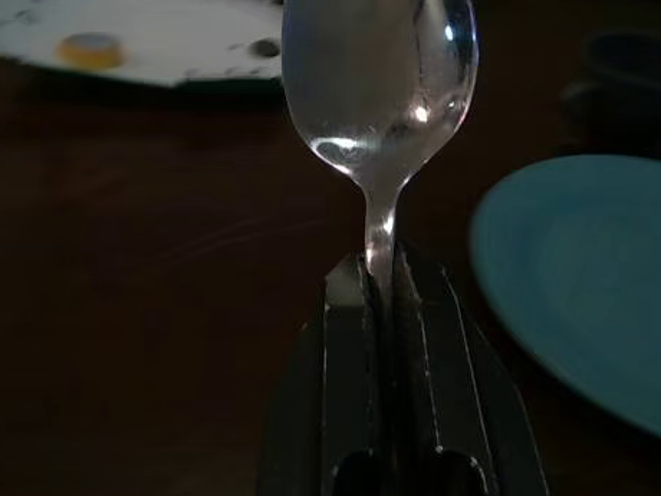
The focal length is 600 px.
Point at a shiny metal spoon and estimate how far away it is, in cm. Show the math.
Position in the image: (380, 45)
Edge pixels: (286, 92), (472, 92)
Apparent span = 472 − 286 = 186 px
Real span ≈ 4.0 cm
Depth = focal length × real span ÷ apparent span = 600 × 4.0 ÷ 186 = 12.9 cm
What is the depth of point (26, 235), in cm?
33.2
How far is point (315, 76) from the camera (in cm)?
12.7
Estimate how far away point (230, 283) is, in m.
0.31
